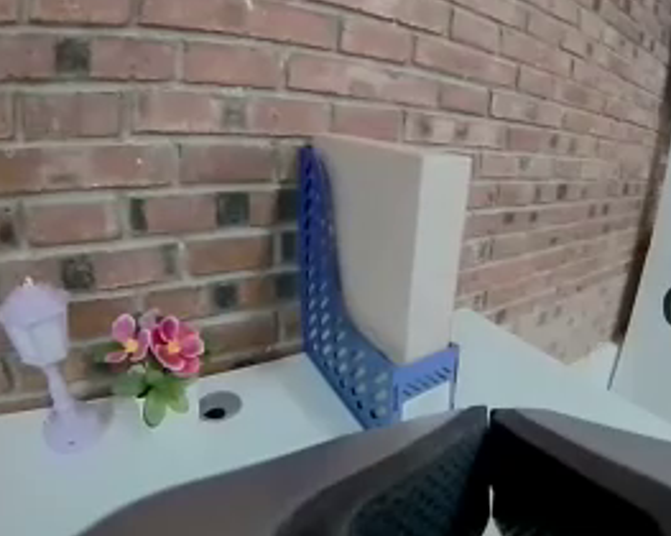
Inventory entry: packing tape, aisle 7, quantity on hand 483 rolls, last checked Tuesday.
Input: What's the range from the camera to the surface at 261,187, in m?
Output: 0.511 m.
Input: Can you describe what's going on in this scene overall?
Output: A white surface stands against a wall of reddish bricks. On it are a small lilac lamp ornament, some pink flowers with green leaves, and a blue perforated file holder with a plain pale box-like object in it. The dark fingers of a gripper reach in from the bottom of the view.
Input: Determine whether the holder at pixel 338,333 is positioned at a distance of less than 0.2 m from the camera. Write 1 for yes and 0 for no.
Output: 0
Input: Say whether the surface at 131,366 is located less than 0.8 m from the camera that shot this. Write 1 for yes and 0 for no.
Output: 1
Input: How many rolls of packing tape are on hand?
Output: There are 483 rolls of packing tape on hand.
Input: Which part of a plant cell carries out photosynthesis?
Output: The chloroplast
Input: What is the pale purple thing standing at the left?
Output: A small decorative street lamp
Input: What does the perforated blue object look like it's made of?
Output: Plastic
